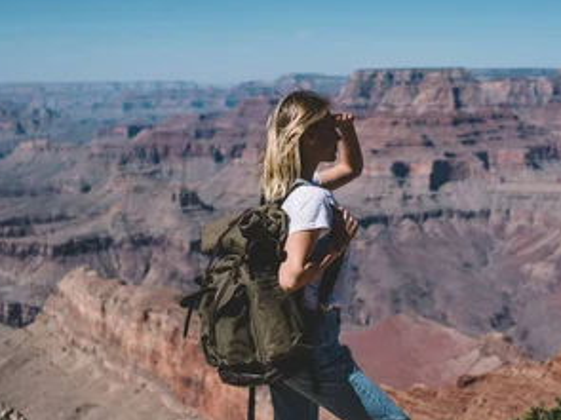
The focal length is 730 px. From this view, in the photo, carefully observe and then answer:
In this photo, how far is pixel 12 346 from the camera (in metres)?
46.6

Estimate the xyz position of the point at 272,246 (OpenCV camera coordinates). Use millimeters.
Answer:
(-30, 159, 3130)

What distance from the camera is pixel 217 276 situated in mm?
3301

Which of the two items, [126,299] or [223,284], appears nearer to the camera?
[223,284]

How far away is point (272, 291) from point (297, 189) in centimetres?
46

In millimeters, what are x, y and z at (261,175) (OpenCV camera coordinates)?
(-85, -155, 3427)

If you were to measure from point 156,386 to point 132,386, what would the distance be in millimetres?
1705

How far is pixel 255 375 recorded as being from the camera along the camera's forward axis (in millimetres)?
3117

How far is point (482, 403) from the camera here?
2094 centimetres

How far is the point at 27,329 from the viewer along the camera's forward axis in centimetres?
4928

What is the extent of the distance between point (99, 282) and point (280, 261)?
4662 cm

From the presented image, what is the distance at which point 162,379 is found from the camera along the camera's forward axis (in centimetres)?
3728

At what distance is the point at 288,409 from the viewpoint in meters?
3.45

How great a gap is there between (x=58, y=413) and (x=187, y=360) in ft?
22.6

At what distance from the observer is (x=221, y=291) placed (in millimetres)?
3188

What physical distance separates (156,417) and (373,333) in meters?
24.9

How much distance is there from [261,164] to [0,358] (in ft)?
149

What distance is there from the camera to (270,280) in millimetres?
3111

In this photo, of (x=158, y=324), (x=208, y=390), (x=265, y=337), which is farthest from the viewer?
(x=158, y=324)

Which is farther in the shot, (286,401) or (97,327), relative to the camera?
(97,327)

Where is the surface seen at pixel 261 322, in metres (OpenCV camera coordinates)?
(-0.08, 0.48, 3.06)

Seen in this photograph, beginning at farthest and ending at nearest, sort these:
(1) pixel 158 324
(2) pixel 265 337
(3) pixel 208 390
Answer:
1. (1) pixel 158 324
2. (3) pixel 208 390
3. (2) pixel 265 337
